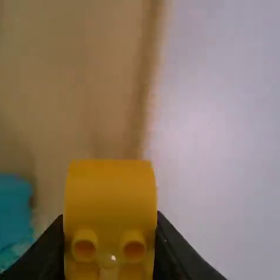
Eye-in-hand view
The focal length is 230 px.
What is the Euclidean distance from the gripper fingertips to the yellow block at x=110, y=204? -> 2.4 centimeters
